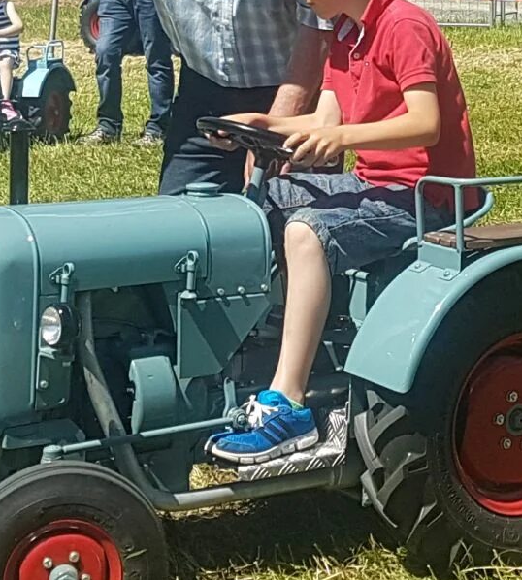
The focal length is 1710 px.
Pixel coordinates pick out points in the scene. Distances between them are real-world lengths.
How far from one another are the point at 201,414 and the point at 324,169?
99 centimetres

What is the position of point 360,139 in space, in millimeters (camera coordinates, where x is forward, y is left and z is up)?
(4119, -240, 364)

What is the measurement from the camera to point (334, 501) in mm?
5009

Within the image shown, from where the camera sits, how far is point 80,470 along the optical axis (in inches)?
151

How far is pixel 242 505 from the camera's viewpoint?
5.02 meters

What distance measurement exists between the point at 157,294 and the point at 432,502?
2.79 ft

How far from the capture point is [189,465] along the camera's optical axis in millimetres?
4326

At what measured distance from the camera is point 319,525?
4828 millimetres

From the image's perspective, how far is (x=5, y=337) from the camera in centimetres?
399

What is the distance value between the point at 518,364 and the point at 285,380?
623 mm

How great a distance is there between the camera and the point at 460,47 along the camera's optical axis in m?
17.5

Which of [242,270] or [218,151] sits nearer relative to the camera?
[242,270]

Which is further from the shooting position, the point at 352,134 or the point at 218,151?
the point at 218,151

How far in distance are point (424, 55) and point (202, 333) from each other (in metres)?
0.88

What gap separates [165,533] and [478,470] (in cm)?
84

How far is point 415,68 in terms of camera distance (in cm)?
421

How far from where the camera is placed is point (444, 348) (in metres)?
4.19

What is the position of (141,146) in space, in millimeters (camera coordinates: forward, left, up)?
(11232, 791, 945)

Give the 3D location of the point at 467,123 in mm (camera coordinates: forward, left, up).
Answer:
(4530, -546, 441)

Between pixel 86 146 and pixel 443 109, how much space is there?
23.2ft

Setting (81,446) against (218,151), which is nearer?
(81,446)
